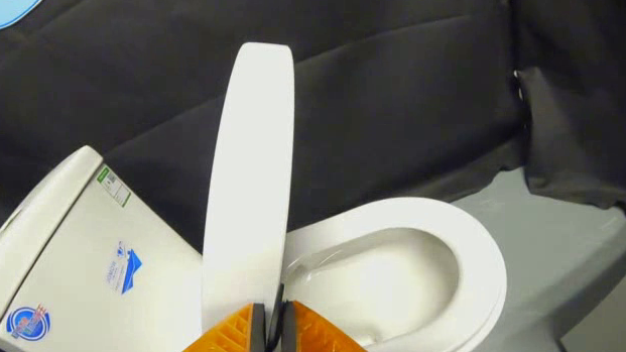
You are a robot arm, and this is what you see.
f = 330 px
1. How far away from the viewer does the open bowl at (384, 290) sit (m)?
Estimated at 0.559 m.
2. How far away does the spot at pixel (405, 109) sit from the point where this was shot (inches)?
Roughly 32.0 in.
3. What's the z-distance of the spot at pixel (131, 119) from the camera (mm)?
Somewhere near 659 mm.
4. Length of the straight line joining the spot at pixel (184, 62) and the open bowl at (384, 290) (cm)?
roughly 65.7 cm
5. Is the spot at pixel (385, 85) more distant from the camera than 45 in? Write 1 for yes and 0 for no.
0
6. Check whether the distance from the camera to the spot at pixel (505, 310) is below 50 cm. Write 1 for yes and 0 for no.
0
